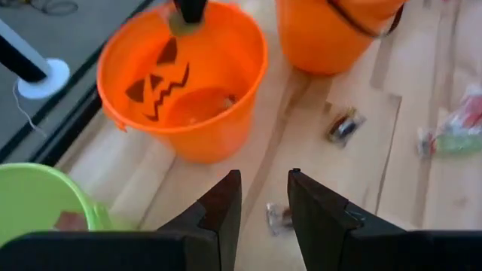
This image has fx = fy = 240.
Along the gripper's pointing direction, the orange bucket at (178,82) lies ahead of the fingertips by 21.9 centimeters.
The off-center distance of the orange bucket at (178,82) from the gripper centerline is 9.4 centimeters to the left.
